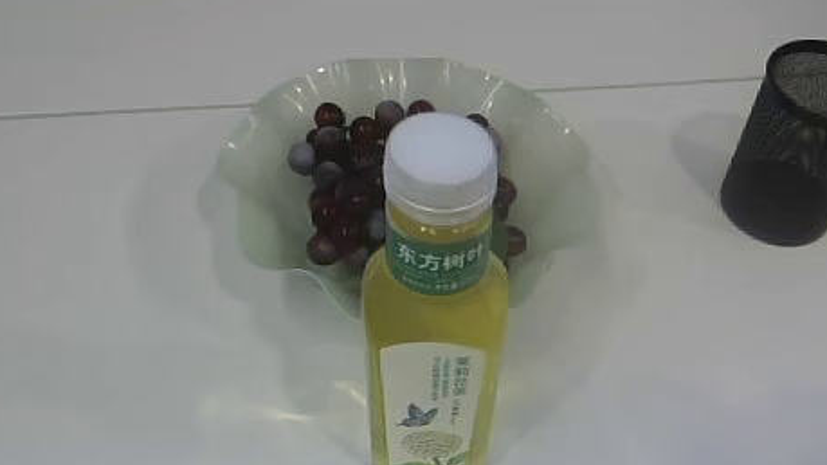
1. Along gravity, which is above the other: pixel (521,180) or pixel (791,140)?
Pixel (791,140) is higher.
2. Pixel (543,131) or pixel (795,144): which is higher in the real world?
Pixel (795,144) is higher.
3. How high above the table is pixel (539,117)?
It's 50 mm up.
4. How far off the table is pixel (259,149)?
Its height is 48 mm.
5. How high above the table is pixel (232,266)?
Its height is 0 mm.
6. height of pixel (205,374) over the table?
Its height is 0 mm.
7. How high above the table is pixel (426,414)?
Its height is 75 mm.
